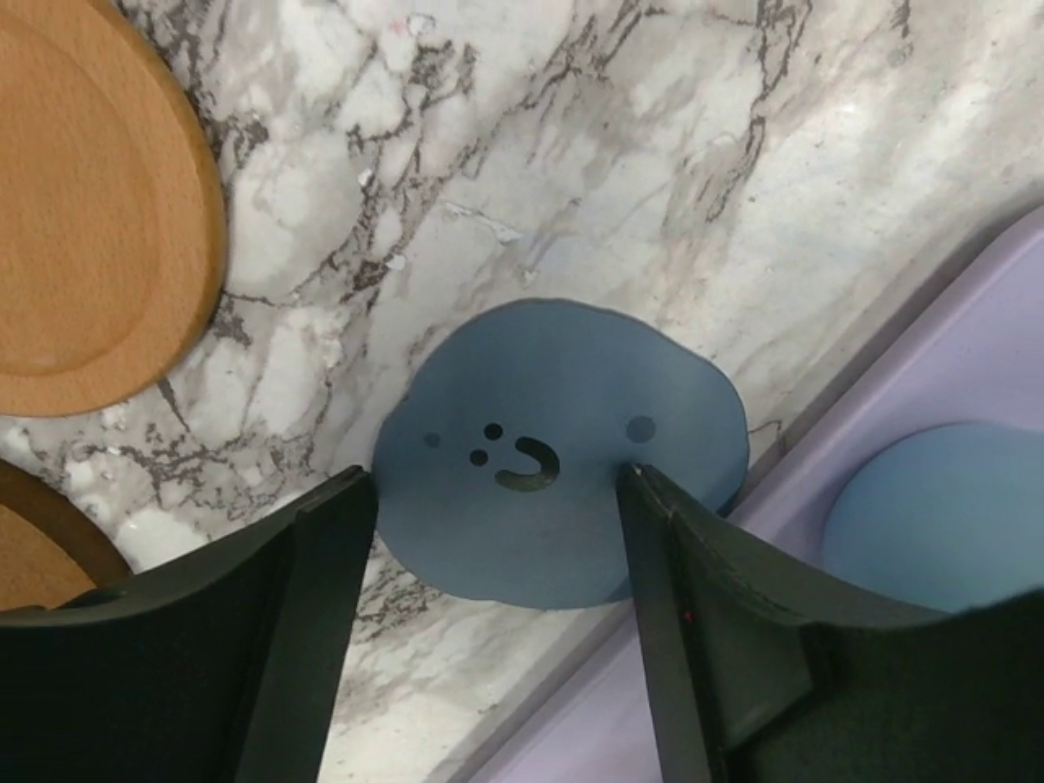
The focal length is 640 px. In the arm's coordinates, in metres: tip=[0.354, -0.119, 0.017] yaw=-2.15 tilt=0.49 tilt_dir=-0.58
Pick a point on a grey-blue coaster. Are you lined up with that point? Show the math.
Grey-blue coaster: pixel (565, 532)
Spot straight below the gripper: (497, 473)
Gap right in the picture ≈ 0.016 m
Gap up in the picture ≈ -0.018 m
Picture right, in the arm's axes = (cos(yaw), sin(yaw)) = (cos(-2.15), sin(-2.15)) = (-0.547, -0.837)
Picture up, in the arm's axes = (-sin(yaw), cos(yaw)) = (0.837, -0.547)
Move = gap right * picture right + gap up * picture up = 0.016 * (-0.547, -0.837) + (-0.018) * (0.837, -0.547) = (-0.024, -0.004) m
New position = tip + move = (0.354, -0.119) + (-0.024, -0.004) = (0.330, -0.123) m
Length of the move = sqrt((-0.024)^2 + (-0.004)^2) = 0.024 m
Lined up (within 0.02 m)? 0.024 >= 0.02, so no
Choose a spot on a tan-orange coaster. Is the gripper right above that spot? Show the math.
Tan-orange coaster: pixel (80, 214)
Spot straight below the gripper: (497, 473)
Gap right in the picture ≈ -0.078 m
Gap up in the picture ≈ 0.060 m
Picture right, in the arm's axes = (cos(yaw), sin(yaw)) = (cos(-2.15), sin(-2.15)) = (-0.547, -0.837)
Picture up, in the arm's axes = (-sin(yaw), cos(yaw)) = (0.837, -0.547)
Move = gap right * picture right + gap up * picture up = -0.078 * (-0.547, -0.837) + 0.060 * (0.837, -0.547) = (0.093, 0.032) m
New position = tip + move = (0.354, -0.119) + (0.093, 0.032) = (0.447, -0.087) m
Length of the move = sqrt(0.093^2 + 0.032^2) = 0.098 m
Lined up (within 0.02 m)? 0.098 >= 0.02, so no
